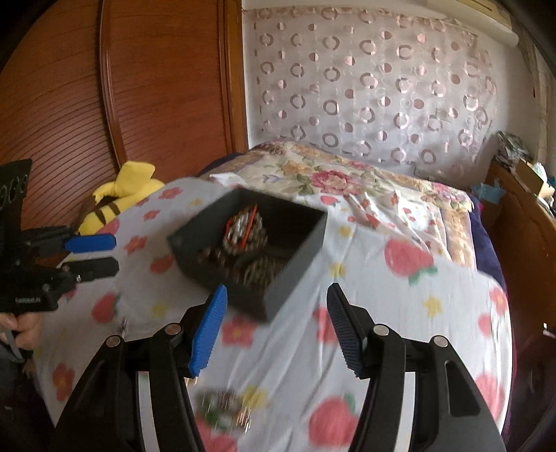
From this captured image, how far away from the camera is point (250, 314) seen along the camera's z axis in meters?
0.19

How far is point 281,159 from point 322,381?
1.12 metres

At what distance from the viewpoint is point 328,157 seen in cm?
122.3

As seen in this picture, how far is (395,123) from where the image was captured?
4.718ft

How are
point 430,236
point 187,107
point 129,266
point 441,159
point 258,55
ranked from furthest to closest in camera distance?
point 258,55 > point 441,159 > point 187,107 > point 430,236 > point 129,266

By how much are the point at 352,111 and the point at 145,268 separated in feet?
6.28

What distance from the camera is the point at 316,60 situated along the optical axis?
1.39 metres

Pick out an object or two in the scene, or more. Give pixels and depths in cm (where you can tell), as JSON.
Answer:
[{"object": "wooden wardrobe", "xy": [156, 87], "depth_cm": 65.7}, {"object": "box", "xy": [295, 275]}]

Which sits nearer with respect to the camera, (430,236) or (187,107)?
(430,236)

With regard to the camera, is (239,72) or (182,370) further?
(239,72)

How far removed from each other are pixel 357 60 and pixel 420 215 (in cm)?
144.3

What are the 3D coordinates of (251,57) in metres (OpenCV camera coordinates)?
(-0.253, -1.757, 1.585)

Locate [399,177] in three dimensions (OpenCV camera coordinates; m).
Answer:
(0.687, -0.320, 1.034)

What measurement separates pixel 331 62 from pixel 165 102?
4.725 feet

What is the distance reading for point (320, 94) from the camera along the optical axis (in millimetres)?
1590

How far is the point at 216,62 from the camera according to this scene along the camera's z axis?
0.87 m

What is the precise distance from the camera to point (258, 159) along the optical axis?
1.11 m

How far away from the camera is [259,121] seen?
6.627 ft
